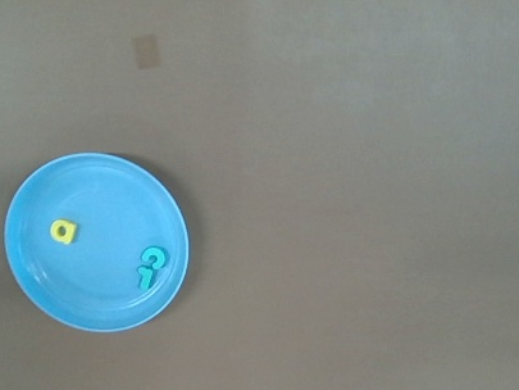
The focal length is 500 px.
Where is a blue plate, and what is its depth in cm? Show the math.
Location: (95, 227)
Edges: (5, 242), (187, 242)
Apparent size = 187 - 5 = 182 px
Real size ≈ 19.5 cm
Depth = focal length · real size / apparent size = 500 · 19.5 / 182 = 53.6 cm
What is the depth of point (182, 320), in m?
0.578
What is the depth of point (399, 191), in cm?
52.1
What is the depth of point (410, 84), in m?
0.486
